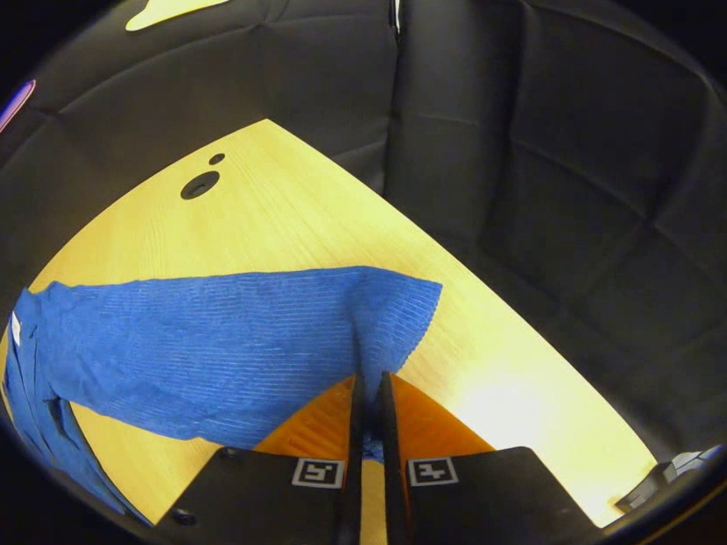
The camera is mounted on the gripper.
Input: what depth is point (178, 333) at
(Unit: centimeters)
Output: approx. 17.6 centimeters
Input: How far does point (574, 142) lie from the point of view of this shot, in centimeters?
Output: approx. 33.9 centimeters
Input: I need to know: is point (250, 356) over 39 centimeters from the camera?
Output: no
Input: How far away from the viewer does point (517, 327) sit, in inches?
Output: approx. 6.6 inches
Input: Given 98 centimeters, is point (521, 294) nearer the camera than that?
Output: yes
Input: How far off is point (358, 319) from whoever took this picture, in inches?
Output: approx. 6.7 inches
